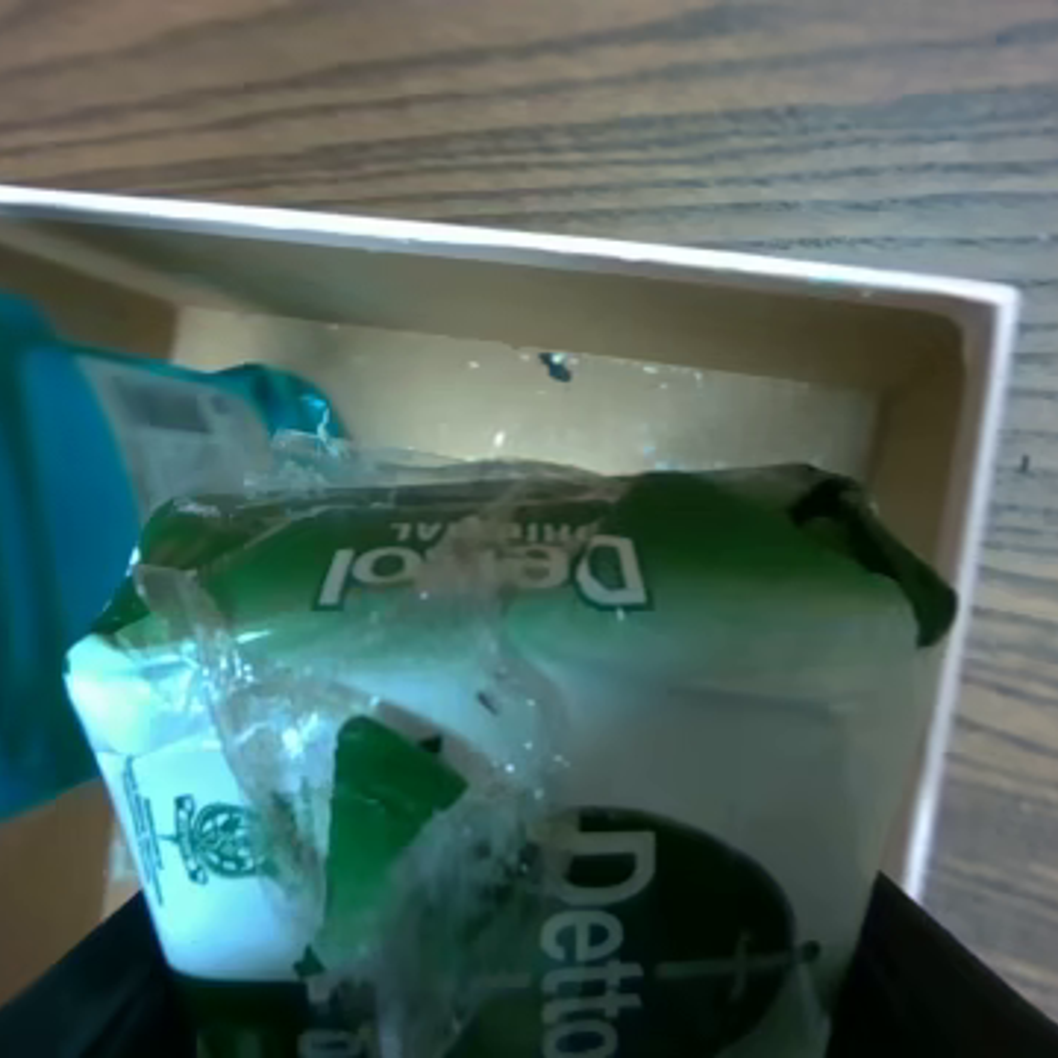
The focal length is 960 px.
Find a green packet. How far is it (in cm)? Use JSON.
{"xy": [504, 718], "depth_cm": 5.6}
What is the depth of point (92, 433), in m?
0.14
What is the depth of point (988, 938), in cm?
21.5
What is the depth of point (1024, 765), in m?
0.21
